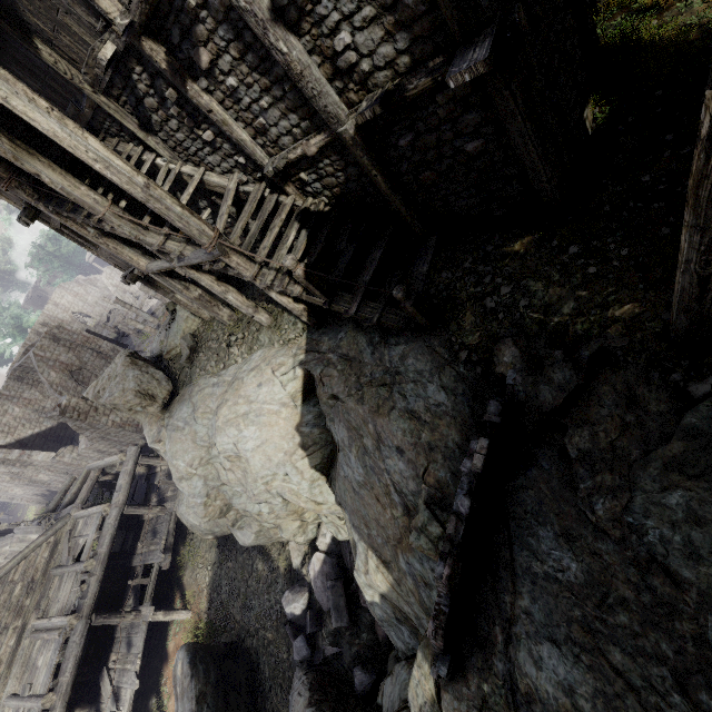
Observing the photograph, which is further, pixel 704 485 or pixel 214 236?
pixel 214 236

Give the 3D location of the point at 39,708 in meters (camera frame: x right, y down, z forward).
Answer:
(-10.94, 12.17, 12.30)

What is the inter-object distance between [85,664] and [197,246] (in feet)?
60.3

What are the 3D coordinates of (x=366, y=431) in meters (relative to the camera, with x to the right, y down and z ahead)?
(0.21, 1.47, 6.95)

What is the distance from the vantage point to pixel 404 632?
6906 millimetres

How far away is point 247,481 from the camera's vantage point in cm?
1061

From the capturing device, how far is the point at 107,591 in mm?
16391

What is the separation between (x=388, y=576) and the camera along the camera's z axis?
651 cm

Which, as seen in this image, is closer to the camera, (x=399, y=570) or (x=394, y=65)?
(x=394, y=65)

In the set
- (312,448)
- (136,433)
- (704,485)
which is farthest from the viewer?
(136,433)

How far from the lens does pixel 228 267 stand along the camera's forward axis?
785cm

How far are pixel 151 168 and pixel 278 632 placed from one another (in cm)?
1530

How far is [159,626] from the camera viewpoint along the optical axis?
17.2 m

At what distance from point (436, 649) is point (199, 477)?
987 centimetres

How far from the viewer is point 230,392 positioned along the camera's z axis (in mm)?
10758

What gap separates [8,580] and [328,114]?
20721 millimetres

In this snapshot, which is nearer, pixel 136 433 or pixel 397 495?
pixel 397 495

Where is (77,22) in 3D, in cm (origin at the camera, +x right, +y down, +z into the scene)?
(-476, -569, 608)

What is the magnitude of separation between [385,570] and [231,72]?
9049 millimetres

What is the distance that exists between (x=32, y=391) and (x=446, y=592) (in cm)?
4584

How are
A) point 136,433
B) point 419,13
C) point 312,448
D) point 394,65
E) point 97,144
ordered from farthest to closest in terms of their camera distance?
point 136,433 > point 312,448 > point 97,144 > point 394,65 > point 419,13

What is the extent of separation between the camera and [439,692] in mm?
4406

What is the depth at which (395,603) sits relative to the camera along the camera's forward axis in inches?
257
